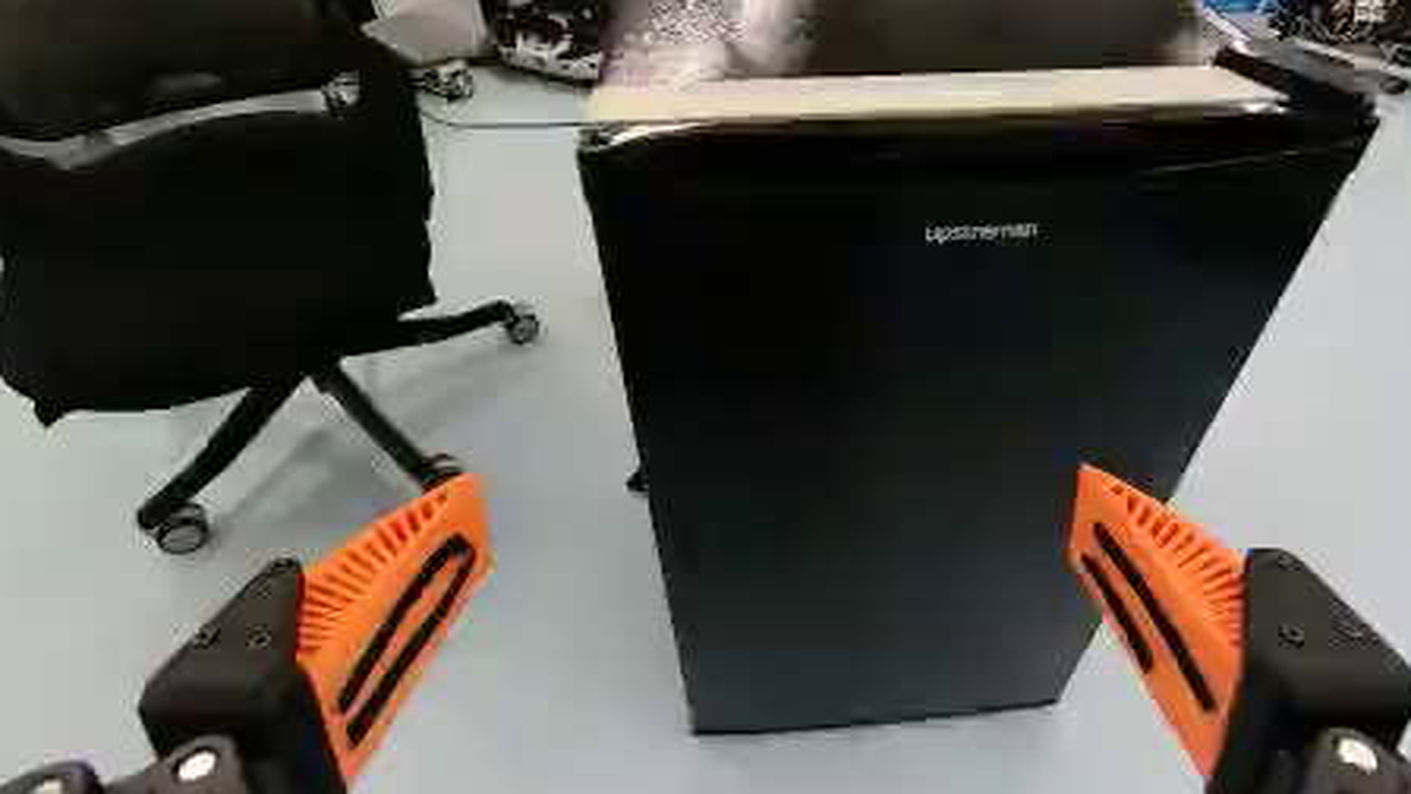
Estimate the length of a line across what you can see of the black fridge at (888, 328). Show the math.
True span ≈ 45.2 cm
Endpoints: (614, 345), (1277, 304)
Span in pixels = √((1277 − 614)² + (345 − 304)²) = 664 px
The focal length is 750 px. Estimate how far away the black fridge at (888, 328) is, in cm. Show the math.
Distance from the camera = focal length × true span / span in pixels = 750 × 45.2 / 664 = 51.1 cm
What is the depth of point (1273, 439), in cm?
125.3
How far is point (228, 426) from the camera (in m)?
1.12
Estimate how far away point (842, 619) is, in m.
0.74
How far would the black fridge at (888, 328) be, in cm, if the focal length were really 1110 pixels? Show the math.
Distance from the camera = focal length × true span / span in pixels = 1110 × 45.2 / 664 = 75.6 cm
